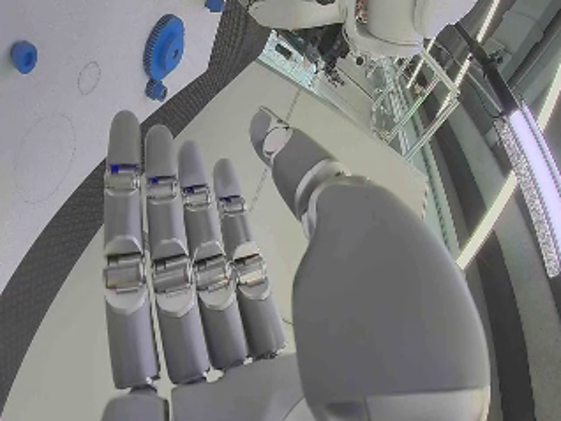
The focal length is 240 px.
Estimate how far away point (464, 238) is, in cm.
199.7
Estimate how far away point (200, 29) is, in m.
0.295
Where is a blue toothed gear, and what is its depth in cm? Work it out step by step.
Position in the image: (164, 48)
Edge pixels: (158, 79), (171, 14)
Size in pixels = sqrt((171 - 158)^2 + (79 - 14)^2) = 66 px
True size ≈ 6.2 cm
Distance from the camera = focal length * true size / size in pixels = 240 * 6.2 / 66 = 22.5 cm
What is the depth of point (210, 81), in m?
0.462
